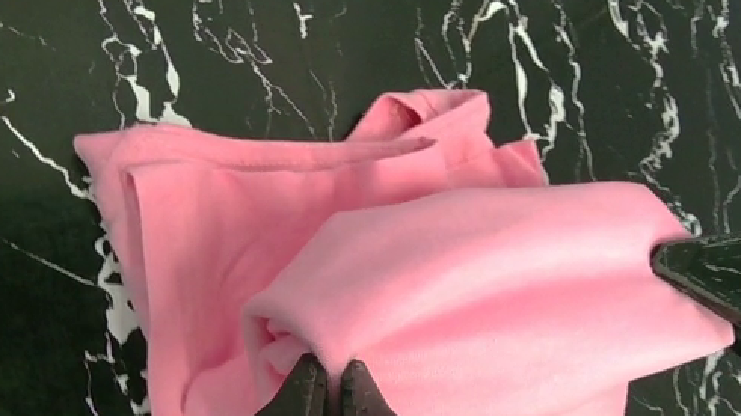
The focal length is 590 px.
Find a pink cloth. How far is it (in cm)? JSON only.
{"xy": [412, 249], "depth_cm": 17.0}
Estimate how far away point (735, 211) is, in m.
0.413
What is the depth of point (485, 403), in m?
0.176
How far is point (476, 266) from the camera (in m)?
0.177
